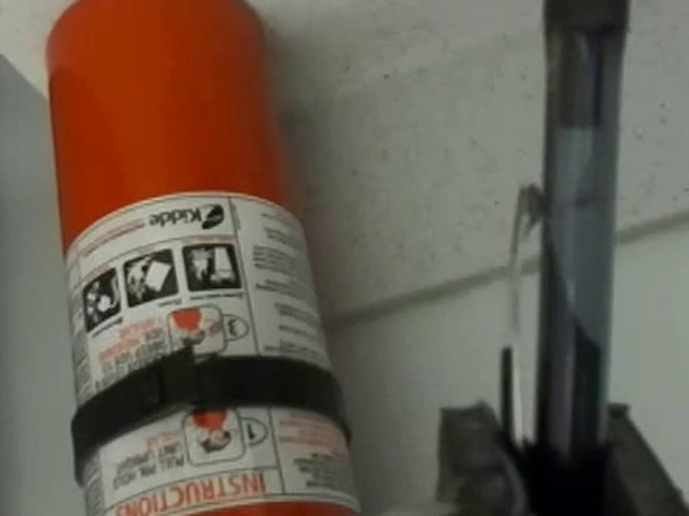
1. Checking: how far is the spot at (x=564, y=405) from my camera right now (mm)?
149 millimeters
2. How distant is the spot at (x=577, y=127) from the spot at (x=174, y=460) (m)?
0.185 meters
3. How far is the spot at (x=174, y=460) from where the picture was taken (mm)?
296 millimeters
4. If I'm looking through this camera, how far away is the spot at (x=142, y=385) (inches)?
12.1 inches
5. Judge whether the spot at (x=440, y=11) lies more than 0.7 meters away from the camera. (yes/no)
no
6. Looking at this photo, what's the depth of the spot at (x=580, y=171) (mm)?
146 millimeters
